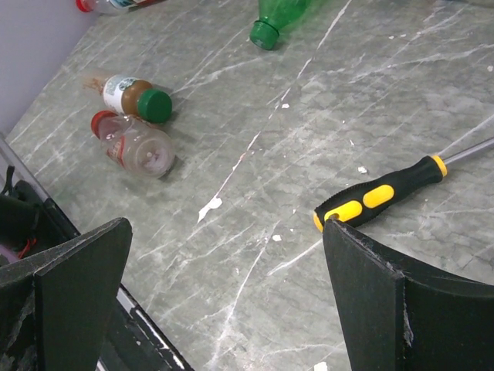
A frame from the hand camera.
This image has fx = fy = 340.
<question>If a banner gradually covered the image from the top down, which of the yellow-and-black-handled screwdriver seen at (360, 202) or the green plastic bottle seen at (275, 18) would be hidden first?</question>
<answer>the green plastic bottle</answer>
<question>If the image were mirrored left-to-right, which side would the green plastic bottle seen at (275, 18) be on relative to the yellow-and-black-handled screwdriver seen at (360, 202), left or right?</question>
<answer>right</answer>
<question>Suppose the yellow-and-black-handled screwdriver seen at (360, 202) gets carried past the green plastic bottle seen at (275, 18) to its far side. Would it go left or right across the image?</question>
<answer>left</answer>
